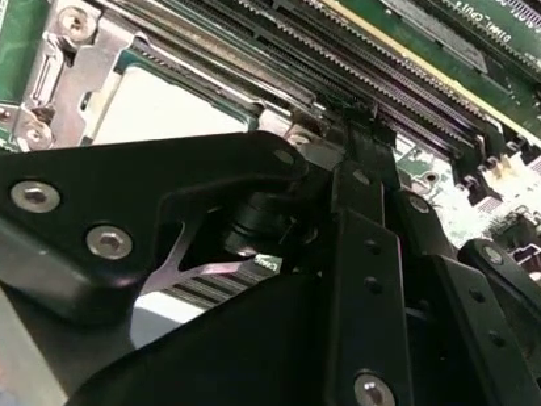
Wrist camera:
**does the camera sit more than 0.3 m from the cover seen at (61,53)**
no

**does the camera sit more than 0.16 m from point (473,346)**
no

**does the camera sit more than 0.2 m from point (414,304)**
no

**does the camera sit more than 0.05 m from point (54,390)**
yes

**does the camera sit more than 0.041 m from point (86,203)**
yes

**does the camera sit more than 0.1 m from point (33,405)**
no

